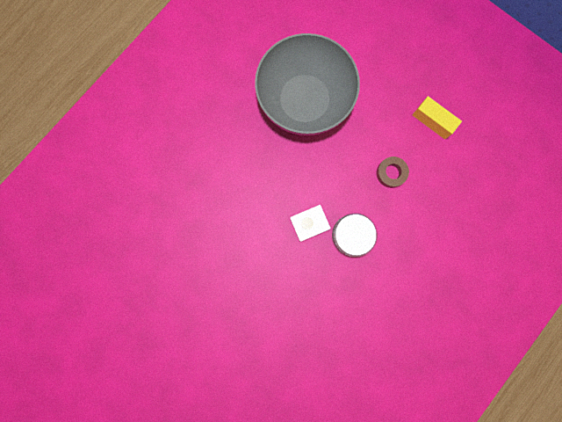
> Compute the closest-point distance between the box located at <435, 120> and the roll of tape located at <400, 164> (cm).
10 centimeters
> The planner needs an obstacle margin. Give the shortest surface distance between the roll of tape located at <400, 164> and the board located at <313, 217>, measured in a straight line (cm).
13 centimeters
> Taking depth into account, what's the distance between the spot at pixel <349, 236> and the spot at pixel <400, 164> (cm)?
18 centimeters
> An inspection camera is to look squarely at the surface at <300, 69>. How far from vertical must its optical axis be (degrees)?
40 deg
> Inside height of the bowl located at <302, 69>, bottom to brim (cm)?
7 centimeters
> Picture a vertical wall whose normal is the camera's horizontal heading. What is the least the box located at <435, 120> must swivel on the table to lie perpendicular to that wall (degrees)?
53 deg
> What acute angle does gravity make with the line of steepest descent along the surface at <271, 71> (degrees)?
35 deg
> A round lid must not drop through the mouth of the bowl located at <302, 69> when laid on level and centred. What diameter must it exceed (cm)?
19 centimeters
